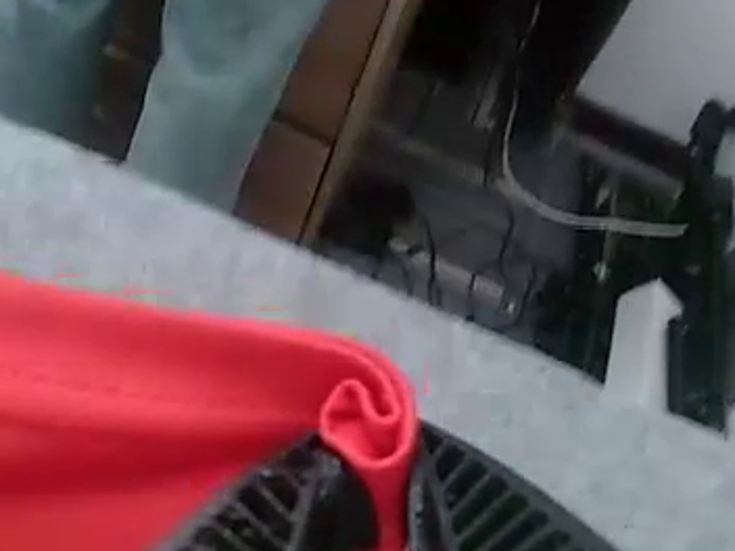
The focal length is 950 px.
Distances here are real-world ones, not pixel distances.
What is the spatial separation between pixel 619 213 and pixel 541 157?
175 mm

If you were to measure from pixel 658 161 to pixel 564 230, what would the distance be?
219 millimetres

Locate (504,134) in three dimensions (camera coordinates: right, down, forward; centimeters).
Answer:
(22.6, -23.3, 156.2)

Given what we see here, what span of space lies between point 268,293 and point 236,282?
0.042 feet

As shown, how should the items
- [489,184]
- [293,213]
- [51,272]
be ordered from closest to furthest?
1. [51,272]
2. [293,213]
3. [489,184]

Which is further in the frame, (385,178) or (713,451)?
(385,178)

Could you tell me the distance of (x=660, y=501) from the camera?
374mm

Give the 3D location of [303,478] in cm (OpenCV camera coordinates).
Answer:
(-0.8, 2.6, 12.2)

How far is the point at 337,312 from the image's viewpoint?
38.4 cm

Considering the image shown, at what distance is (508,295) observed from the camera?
1343mm

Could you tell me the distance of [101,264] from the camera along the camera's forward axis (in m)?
0.364

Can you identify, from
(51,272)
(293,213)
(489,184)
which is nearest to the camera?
(51,272)

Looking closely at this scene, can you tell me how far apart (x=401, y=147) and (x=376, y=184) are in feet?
0.343

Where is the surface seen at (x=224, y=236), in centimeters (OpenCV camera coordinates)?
(-5.7, -1.5, 39.0)

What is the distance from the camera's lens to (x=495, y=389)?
0.384 meters

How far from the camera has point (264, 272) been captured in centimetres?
38.5

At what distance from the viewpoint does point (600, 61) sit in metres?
1.539

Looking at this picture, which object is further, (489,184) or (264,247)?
(489,184)

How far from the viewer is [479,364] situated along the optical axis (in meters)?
0.389

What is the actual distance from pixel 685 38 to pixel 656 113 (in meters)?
0.133

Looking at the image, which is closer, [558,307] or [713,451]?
[713,451]

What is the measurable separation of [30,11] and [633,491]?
0.767m

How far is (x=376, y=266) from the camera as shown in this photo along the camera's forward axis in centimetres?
129.8
